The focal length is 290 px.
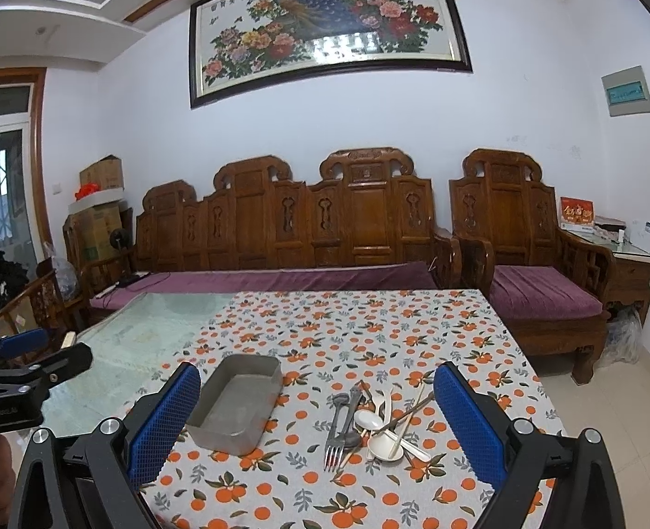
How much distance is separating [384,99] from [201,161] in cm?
123.7

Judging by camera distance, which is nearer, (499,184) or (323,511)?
(323,511)

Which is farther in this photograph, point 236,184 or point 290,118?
point 236,184

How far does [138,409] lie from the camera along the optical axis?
7.3cm

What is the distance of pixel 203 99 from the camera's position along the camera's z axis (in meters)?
1.600

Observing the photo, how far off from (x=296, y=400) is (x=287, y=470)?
157 mm

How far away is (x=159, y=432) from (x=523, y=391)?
57.4 cm

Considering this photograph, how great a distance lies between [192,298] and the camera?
40.20 inches

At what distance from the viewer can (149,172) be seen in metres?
1.847

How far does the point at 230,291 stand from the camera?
1.360 meters

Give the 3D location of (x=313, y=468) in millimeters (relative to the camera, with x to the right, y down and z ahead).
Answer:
(-15, 287, 332)

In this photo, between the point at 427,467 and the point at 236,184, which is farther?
the point at 236,184

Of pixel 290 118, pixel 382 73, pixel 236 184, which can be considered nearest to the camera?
pixel 382 73

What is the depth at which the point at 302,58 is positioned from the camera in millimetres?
1417

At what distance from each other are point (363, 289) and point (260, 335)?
2.073 feet

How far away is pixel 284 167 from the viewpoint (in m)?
1.621

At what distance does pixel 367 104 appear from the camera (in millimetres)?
1447

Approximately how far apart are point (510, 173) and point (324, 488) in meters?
1.684

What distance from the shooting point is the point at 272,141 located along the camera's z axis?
63.67 inches

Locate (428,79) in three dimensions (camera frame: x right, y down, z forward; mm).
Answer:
(594, -1075, 1322)

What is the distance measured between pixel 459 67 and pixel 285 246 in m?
1.513

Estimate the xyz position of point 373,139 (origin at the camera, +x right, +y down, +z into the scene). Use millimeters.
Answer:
(273, -706, 1496)

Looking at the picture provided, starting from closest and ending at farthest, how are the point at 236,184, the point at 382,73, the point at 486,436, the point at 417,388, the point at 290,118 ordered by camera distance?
1. the point at 486,436
2. the point at 417,388
3. the point at 382,73
4. the point at 290,118
5. the point at 236,184
